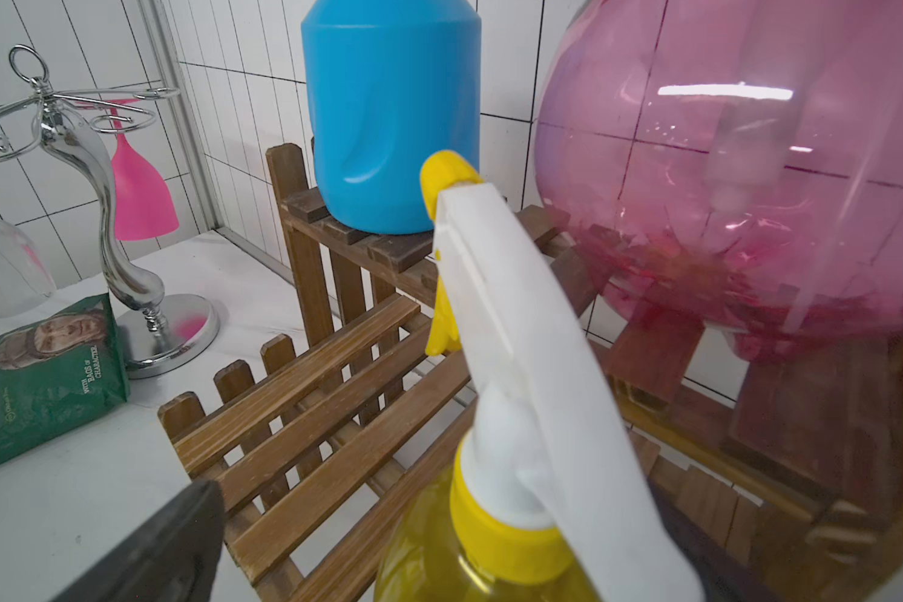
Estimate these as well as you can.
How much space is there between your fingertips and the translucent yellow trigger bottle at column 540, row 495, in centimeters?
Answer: Around 3.6 centimeters.
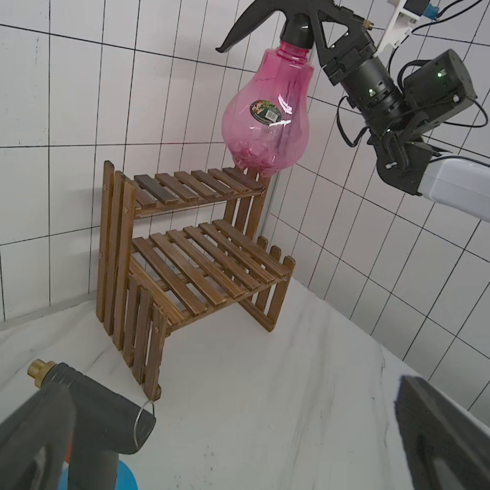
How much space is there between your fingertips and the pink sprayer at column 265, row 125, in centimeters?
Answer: Around 43.3 centimeters.
